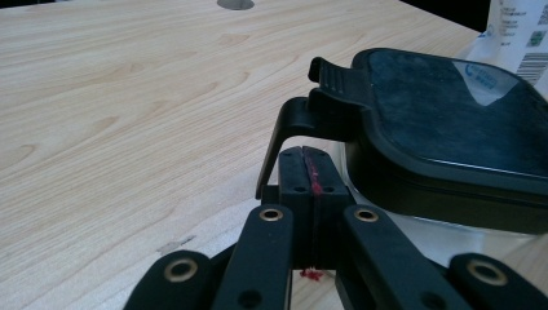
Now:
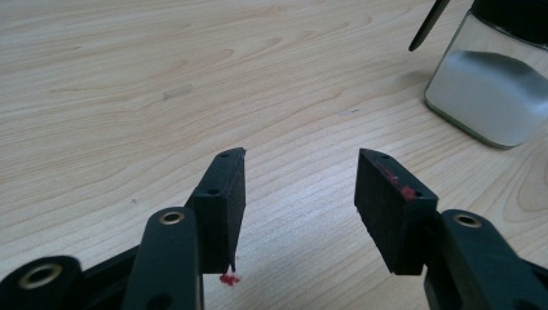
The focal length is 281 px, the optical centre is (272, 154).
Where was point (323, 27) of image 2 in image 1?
[183, 93]
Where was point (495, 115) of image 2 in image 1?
hidden
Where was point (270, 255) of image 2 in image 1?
out of view
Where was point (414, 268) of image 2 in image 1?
on the gripper
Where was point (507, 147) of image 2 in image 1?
hidden
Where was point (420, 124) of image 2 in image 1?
hidden
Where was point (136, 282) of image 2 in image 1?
on the gripper
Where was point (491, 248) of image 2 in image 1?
on the gripper
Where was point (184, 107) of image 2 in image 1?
out of view
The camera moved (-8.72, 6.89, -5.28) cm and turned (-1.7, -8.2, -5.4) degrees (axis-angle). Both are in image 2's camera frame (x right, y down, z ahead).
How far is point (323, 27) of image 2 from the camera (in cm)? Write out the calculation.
Match in image 1: (183, 93)
Lens distortion: small
Without the rotation = (183, 93) rotated by (1.7, 8.2, 5.4) degrees = (231, 80)
Shift in x = 231 - 323 = -92 px
Pixels from centre = 231 - 272 = -41 px
Depth = (focal length · move right - pixels from centre · move ahead) / shift = (281 · (-8.72) - (-41) · (-5.28)) / (-92) = (-2450.32 - 216.48) / (-92) = -2666.8 / (-92) = 29.0 cm
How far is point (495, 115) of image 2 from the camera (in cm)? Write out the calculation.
Match in image 1: hidden, so can't triangulate
Depth by eye ≈ 17.1 cm
